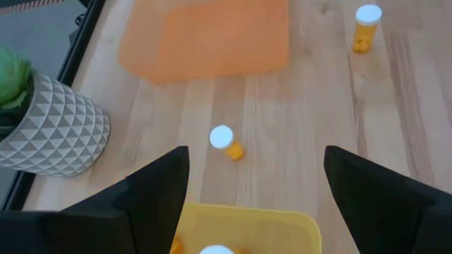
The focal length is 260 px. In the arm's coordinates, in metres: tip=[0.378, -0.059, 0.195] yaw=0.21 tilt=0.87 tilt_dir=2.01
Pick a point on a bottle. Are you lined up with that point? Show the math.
Bottle: at (369, 13)
Where the gripper would land, going straight down: (293, 214)
Error right in the image ≈ 0.113 m
Error up in the image ≈ 0.203 m
Image right, in the arm's axes = (cos(yaw), sin(yaw)) = (cos(0.21), sin(0.21)) = (0.978, 0.208)
Image up, in the arm's axes = (-sin(yaw), cos(yaw)) = (-0.208, 0.978)
Move = error right × image right + error up × image up = 0.113 × (0.978, 0.208) + 0.203 × (-0.208, 0.978) = (0.068, 0.222) m
Goal = tip + move = (0.378, -0.059) + (0.068, 0.222) = (0.446, 0.163) m
Distance to move = √(0.068² + 0.222²) = 0.232 m
Lined up (within 0.02 m)? 0.232 ≥ 0.02, so no
